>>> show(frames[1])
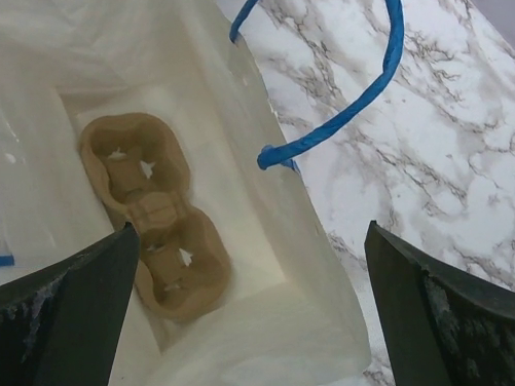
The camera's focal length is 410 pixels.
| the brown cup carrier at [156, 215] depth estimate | 41.1 cm |
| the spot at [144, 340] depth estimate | 35.1 cm |
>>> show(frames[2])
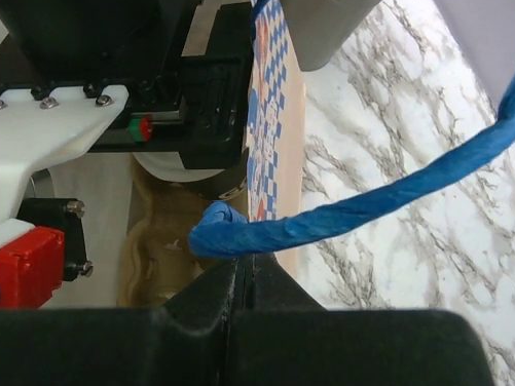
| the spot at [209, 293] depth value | 8.8 cm |
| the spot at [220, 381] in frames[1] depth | 20.5 cm |
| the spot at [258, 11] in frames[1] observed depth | 49.7 cm |
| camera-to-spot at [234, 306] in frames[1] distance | 44.9 cm |
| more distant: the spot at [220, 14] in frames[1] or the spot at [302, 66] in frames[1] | the spot at [302, 66] in frames[1] |
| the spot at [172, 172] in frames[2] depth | 26.1 cm |
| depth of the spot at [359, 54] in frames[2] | 57.9 cm |
